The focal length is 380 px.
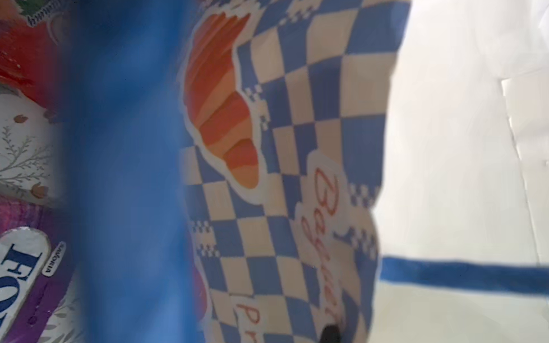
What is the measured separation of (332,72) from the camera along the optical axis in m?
0.08

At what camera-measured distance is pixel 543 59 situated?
8.25 inches

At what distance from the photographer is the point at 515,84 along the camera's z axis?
0.22 m

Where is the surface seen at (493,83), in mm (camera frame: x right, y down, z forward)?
(144, -54, 223)

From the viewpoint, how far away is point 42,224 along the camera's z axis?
31.4 cm

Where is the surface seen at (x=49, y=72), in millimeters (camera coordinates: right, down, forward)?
(-166, -72, 315)

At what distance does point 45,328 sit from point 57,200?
87mm

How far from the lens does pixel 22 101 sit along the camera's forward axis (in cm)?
33.8

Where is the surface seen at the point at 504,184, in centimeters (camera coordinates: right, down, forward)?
(15.8, 0.9, 23.6)

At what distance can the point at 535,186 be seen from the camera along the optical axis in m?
0.23

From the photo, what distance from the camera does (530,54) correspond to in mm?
208

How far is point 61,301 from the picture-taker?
328 mm

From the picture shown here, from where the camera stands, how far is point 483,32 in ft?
0.66
